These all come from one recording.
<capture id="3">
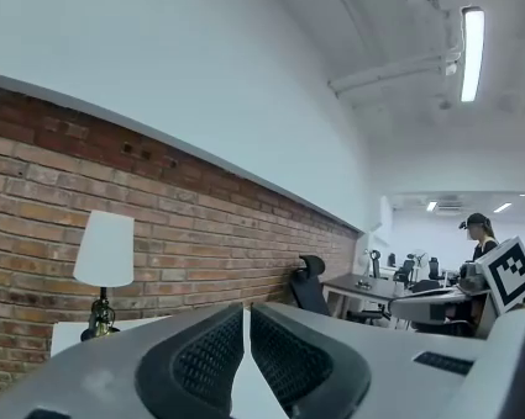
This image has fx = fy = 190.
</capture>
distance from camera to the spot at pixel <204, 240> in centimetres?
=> The depth is 83.5 centimetres.
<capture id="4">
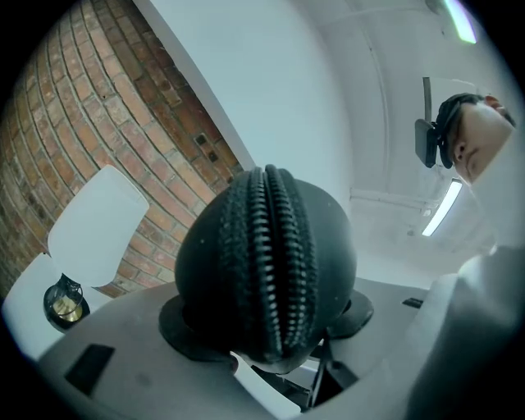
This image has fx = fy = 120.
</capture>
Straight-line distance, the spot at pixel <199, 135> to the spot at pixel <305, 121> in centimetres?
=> 53.3 centimetres or so.
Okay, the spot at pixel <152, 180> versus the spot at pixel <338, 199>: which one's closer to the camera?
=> The spot at pixel <152, 180> is in front.
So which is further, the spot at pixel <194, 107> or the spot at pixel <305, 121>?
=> My answer is the spot at pixel <305, 121>.
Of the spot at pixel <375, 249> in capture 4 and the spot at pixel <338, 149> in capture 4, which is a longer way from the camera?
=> The farther one is the spot at pixel <375, 249> in capture 4.
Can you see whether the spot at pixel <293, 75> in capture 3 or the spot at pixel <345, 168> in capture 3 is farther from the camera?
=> That's the spot at pixel <345, 168> in capture 3.
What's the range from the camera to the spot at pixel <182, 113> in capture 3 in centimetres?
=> I'd estimate 60.1 centimetres.
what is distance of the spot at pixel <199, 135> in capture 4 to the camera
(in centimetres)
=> I'd estimate 37.5 centimetres.
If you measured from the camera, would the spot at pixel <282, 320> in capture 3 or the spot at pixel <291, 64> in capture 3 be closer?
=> The spot at pixel <282, 320> in capture 3.
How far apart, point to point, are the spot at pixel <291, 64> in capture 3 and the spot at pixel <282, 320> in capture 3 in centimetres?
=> Best guess: 163.1 centimetres.
